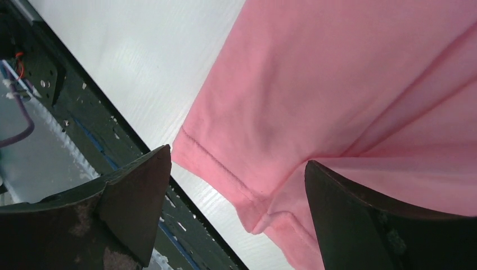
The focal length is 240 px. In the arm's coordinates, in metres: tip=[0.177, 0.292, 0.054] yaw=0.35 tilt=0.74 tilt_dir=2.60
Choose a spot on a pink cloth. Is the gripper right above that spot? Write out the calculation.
Pink cloth: pixel (340, 87)
Going straight down, the gripper lands at: (262, 143)
Error right in the image ≈ 0.050 m
Error up in the image ≈ 0.046 m
Image right, in the arm's axes = (cos(yaw), sin(yaw)) = (cos(0.35), sin(0.35)) = (0.939, 0.343)
Image up, in the arm's axes = (-sin(yaw), cos(yaw)) = (-0.343, 0.939)
Move = error right × image right + error up × image up = 0.050 × (0.939, 0.343) + 0.046 × (-0.343, 0.939) = (0.031, 0.060) m
New position = tip + move = (0.177, 0.292) + (0.031, 0.060) = (0.208, 0.352) m
Length of the move = √(0.031² + 0.060²) = 0.068 m
Lined up (within 0.02 m)? 0.068 ≥ 0.02, so no
